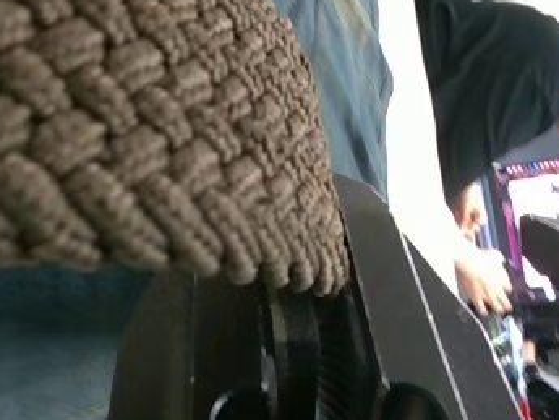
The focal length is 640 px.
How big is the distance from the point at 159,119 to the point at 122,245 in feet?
0.04

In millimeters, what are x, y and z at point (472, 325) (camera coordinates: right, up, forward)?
(19, -12, 67)

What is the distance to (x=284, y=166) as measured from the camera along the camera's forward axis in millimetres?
62

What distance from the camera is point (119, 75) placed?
5.3 cm

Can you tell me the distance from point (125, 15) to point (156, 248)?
0.067ft

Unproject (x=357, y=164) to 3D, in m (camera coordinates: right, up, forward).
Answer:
(0.049, 0.030, 0.415)

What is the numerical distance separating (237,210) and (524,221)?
296 mm

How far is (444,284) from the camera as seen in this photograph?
2.74 inches

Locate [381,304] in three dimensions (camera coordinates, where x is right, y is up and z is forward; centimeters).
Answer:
(1.0, -0.9, 6.5)

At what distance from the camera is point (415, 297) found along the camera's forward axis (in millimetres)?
67

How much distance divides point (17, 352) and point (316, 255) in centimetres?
9.7

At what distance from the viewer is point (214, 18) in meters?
0.06

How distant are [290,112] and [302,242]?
14 mm

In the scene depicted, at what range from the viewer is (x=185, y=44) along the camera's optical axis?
0.06 m

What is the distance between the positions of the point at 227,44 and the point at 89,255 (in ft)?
0.08

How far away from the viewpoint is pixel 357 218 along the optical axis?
2.96 inches

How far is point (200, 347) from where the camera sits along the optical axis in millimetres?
62

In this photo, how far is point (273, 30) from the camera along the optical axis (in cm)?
6.9
